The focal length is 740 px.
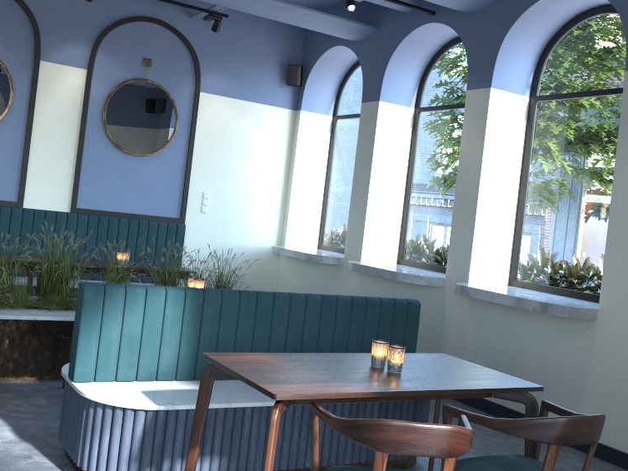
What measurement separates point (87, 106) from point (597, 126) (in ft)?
16.5

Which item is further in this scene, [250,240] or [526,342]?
[250,240]

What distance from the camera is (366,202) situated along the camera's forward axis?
7703 mm

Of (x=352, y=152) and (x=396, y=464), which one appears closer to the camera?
(x=396, y=464)

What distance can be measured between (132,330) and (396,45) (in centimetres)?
472

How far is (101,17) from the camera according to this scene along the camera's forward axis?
7767mm

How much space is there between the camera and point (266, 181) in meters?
8.97

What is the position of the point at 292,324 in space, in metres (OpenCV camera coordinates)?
(-0.13, 0.52, 4.35)

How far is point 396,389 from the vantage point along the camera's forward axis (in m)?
3.08

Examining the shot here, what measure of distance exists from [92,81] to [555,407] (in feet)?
20.1

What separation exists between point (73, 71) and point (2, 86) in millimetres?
736

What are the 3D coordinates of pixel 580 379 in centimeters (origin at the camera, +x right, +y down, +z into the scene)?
(189, 102, 533)

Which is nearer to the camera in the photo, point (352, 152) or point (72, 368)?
point (72, 368)

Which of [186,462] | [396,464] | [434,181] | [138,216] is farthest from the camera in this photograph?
[138,216]

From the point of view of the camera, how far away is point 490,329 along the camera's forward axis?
6.09 m

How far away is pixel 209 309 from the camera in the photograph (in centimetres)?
406

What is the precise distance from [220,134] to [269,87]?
2.86ft

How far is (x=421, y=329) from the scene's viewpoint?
22.4ft

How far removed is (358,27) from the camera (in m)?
7.68

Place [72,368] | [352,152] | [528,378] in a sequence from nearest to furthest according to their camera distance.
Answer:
[72,368], [528,378], [352,152]

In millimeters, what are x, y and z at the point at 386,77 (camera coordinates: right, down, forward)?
(747, -1639, 7630)

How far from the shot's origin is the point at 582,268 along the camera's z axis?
235 inches

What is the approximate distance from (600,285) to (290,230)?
414 centimetres
